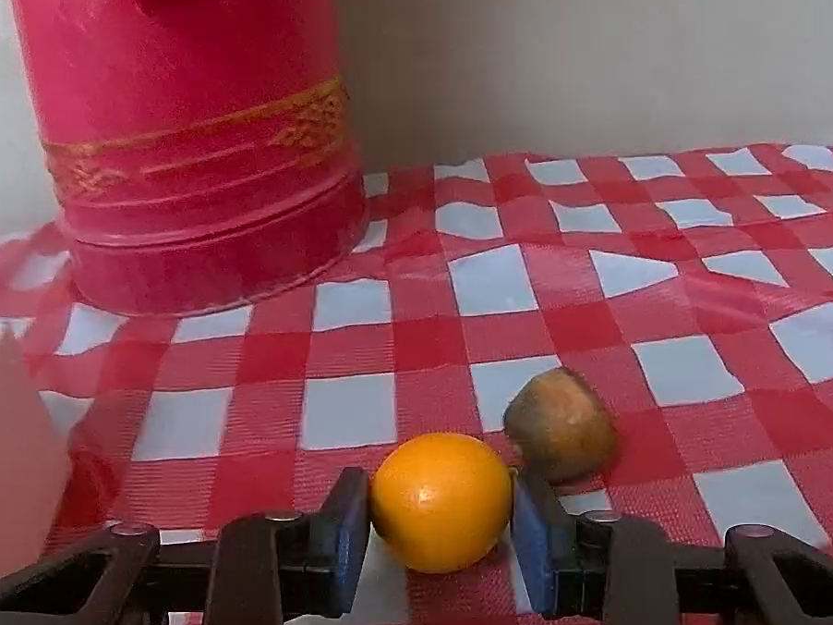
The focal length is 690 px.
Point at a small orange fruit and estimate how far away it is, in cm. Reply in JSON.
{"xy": [444, 492], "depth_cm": 13.5}
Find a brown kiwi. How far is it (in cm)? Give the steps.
Location: (558, 422)
Edge pixels: (531, 380), (588, 473)
Apparent span = √((588 - 531)² + (473 - 380)²) = 109 px
Actual span ≈ 2.9 cm
Depth = focal length × actual span / apparent span = 690 × 2.9 / 109 = 18.4 cm
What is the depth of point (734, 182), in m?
0.347
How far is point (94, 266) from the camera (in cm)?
26.8
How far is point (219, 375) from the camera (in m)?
0.235
